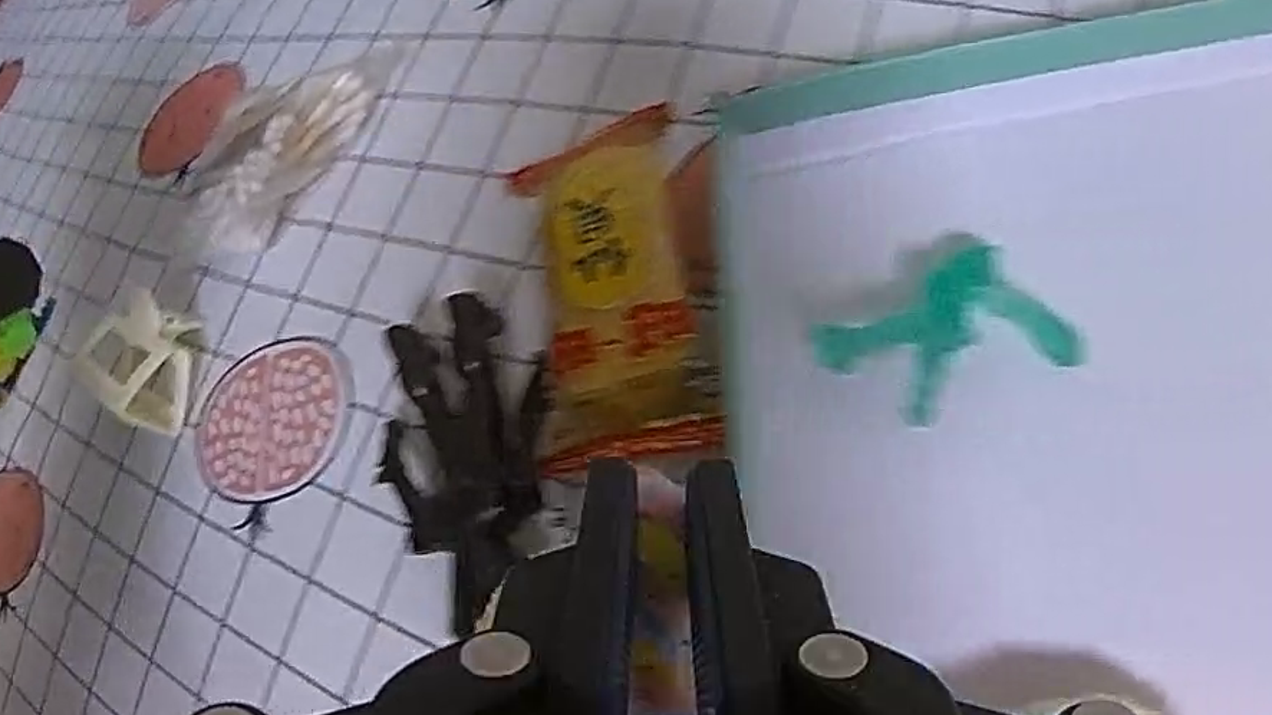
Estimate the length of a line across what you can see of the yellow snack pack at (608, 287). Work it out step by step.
Physical size ≈ 3.7 cm
Endpoints: (548, 298), (685, 274)
Size in pixels = √((685 - 548)² + (298 - 274)²) = 139 px
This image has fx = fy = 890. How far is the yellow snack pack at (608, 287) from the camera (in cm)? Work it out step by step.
Distance from the camera = focal length × physical size / size in pixels = 890 × 3.7 / 139 = 23.7 cm
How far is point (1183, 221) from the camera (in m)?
0.203
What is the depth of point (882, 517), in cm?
20.1
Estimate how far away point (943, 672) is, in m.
0.179
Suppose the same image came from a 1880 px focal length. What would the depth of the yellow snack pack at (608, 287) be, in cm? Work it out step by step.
Distance from the camera = focal length × physical size / size in pixels = 1880 × 3.7 / 139 = 50.0 cm
